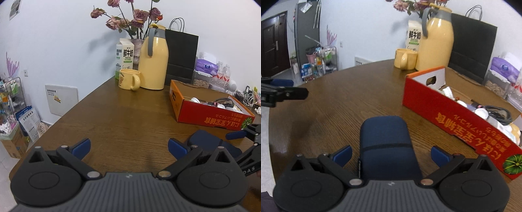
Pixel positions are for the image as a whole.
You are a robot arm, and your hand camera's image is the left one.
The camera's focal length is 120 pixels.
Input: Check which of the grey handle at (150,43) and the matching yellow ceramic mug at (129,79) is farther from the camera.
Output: the matching yellow ceramic mug
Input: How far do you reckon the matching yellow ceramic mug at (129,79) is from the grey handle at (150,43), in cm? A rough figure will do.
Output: 18 cm
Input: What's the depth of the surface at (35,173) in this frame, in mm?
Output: 47 mm
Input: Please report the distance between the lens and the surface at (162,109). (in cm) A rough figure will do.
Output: 40 cm
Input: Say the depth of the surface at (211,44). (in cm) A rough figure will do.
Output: 59 cm
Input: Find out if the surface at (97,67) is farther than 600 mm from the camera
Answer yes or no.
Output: yes
